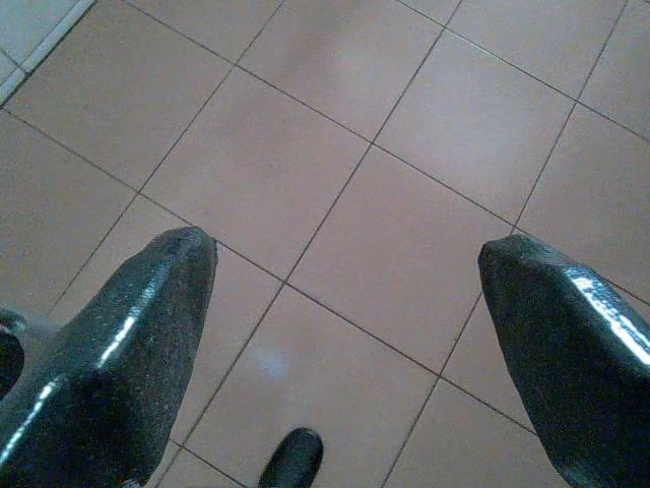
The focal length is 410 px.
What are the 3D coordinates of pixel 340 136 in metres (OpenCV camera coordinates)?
(0.033, -0.190, 0.778)

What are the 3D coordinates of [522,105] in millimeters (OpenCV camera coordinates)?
(397, -263, 818)

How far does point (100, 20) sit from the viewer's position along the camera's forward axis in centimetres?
80.4

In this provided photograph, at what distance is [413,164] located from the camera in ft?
2.537

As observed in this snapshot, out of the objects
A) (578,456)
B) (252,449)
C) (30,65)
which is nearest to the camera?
(578,456)

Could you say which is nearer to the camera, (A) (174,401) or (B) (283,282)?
(A) (174,401)

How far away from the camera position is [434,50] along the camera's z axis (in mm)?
831

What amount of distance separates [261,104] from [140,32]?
0.927 feet

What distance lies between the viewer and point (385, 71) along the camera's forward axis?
0.815m

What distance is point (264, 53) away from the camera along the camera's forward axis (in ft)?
2.661

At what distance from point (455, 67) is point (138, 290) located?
2.905 ft

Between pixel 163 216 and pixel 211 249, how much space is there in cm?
67.4

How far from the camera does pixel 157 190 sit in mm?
732

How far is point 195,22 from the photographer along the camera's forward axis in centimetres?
81.9

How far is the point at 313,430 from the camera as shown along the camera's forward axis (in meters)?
0.655

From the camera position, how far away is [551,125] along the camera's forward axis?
81.4 cm

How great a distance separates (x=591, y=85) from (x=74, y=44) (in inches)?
40.42

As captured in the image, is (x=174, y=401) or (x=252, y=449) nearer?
(x=174, y=401)

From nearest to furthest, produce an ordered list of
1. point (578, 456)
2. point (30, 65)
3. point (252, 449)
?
1. point (578, 456)
2. point (252, 449)
3. point (30, 65)

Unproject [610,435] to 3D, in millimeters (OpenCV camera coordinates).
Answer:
(42, 29, 59)

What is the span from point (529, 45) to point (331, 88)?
0.427 meters

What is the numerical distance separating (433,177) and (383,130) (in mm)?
130

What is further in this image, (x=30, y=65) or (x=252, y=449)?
(x=30, y=65)
